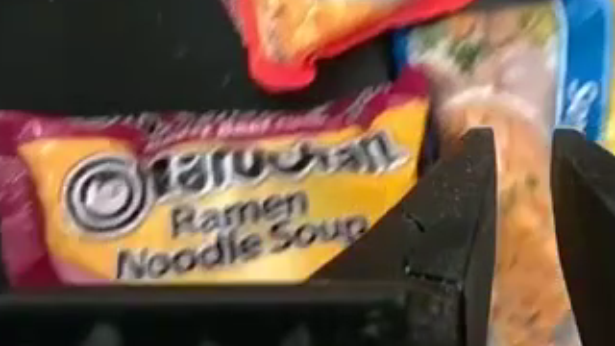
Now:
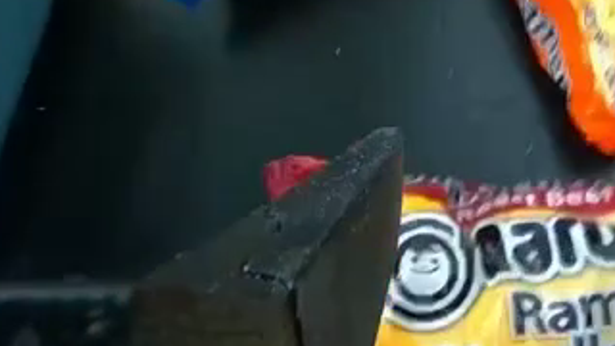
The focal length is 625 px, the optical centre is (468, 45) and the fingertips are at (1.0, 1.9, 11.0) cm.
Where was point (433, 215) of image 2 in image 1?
[113, 153]
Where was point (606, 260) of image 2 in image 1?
[247, 178]
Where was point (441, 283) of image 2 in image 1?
[120, 204]
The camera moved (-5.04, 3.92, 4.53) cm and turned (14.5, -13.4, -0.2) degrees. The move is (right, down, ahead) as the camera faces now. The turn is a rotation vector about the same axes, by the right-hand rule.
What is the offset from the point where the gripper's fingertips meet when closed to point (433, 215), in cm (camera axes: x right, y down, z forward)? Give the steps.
Match in image 1: (113, 153)
Lens distortion: small
Without the rotation = (113, 153) rotated by (-14.5, 13.4, 0.2) degrees = (268, 307)
Shift in x = 268 - 433 = -165 px
Pixels from centre = 268 - 468 = -200 px
Depth = (focal length × move right - pixels from centre × move ahead) / shift = (625 × (-5.04) - (-200) × 4.53) / (-165) = (-3150 - (-906)) / (-165) = -2244 / (-165) = 13.6 cm
Right of the camera = (x - centre x) × depth / focal length = (433 - 468) × 13.6 / 625 = -0.8 cm
Down from the camera = (y - centre y) × depth / focal length = (215 - 45) × 13.6 / 625 = 3.7 cm
Offset = (right, down, depth) - fingertips = (-0.8, 3.7, 13.6) - (1.0, 1.9, 11.0) = (-1.8, 1.8, 2.6) cm
Between the fingers? no
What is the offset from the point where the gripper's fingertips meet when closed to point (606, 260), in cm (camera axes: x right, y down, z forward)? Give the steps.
Match in image 1: (247, 178)
Lens distortion: small
Without the rotation = (247, 178) rotated by (-14.5, 13.4, 0.2) degrees = (389, 344)
Shift in x = 389 - 606 = -217 px
Pixels from centre = 389 - 468 = -79 px
Depth = (focal length × move right - pixels from centre × move ahead) / shift = (625 × (-5.04) - (-79) × 4.53) / (-217) = (-3150 - (-357.87)) / (-217) = -2792.13 / (-217) = 12.9 cm
Right of the camera = (x - centre x) × depth / focal length = (606 - 468) × 12.9 / 625 = 2.8 cm
Down from the camera = (y - centre y) × depth / focal length = (260 - 45) × 12.9 / 625 = 4.4 cm
Offset = (right, down, depth) - fingertips = (2.8, 4.4, 12.9) - (1.0, 1.9, 11.0) = (1.8, 2.5, 1.9) cm
Between the fingers? no
